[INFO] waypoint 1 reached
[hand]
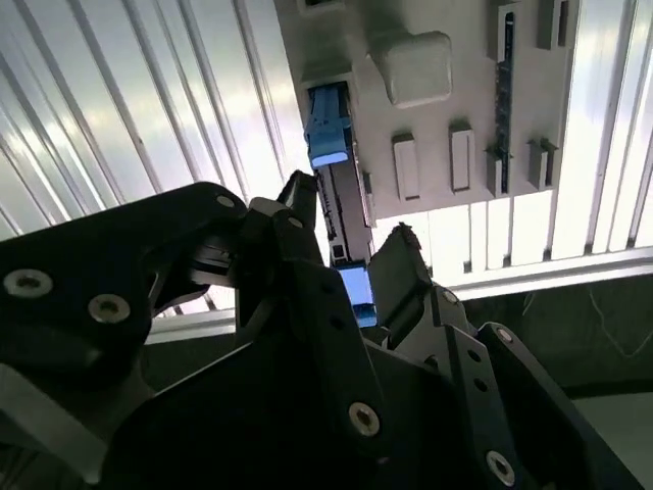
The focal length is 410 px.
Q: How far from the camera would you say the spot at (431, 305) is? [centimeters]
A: Around 11.4 centimeters
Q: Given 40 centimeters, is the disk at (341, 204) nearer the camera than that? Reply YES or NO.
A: YES
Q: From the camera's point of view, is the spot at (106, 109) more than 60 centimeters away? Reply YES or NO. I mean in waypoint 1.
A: NO
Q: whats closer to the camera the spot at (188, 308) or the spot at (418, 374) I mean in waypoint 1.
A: The spot at (418, 374)
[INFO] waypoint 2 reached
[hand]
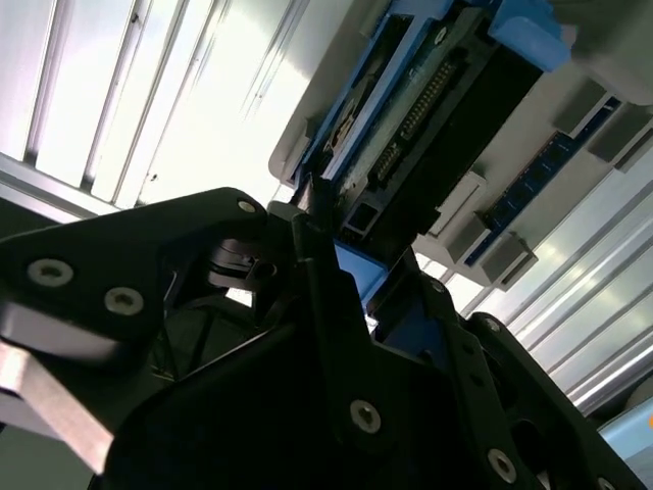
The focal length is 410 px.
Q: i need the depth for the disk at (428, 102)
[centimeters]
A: Around 11.2 centimeters
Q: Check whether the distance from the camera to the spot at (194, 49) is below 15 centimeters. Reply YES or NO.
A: NO
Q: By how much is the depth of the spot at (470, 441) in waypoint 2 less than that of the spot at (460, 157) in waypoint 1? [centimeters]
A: 26.9 centimeters
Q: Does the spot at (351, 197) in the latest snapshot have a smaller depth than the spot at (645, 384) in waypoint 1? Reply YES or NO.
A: YES
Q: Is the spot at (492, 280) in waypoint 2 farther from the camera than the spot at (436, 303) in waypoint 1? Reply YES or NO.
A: YES
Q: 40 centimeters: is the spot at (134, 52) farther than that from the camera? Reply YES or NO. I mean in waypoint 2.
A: NO
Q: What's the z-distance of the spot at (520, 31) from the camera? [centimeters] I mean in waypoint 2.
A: Around 9.3 centimeters
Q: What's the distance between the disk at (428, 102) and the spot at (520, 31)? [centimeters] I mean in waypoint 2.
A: Around 2.7 centimeters
